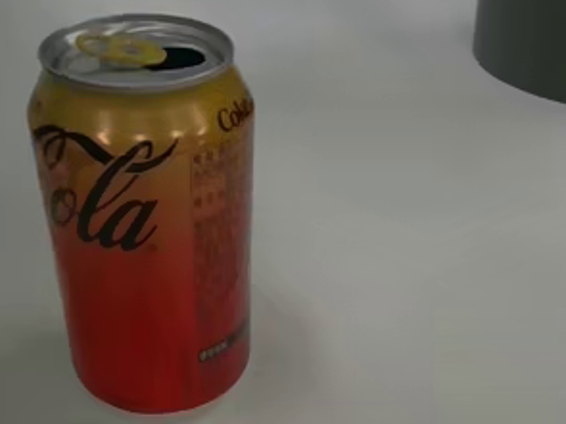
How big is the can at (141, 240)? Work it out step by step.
Actual size ≈ 12.6 cm
Opposite edges: (141, 16), (141, 411)
Size in pixels = 411 - 16 = 395 px
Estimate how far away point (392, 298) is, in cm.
32.6
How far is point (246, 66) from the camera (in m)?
0.516
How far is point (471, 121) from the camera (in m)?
0.462
